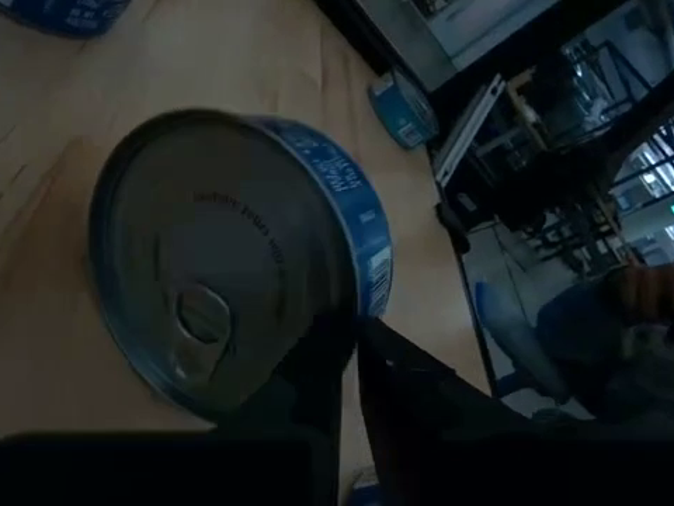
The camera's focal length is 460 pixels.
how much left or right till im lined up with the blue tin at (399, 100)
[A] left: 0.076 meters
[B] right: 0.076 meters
[B]

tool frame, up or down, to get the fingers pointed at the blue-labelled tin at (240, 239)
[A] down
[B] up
[B]

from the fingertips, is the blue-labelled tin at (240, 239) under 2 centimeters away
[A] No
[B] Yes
[A]

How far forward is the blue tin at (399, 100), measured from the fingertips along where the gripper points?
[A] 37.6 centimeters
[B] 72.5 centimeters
[A]

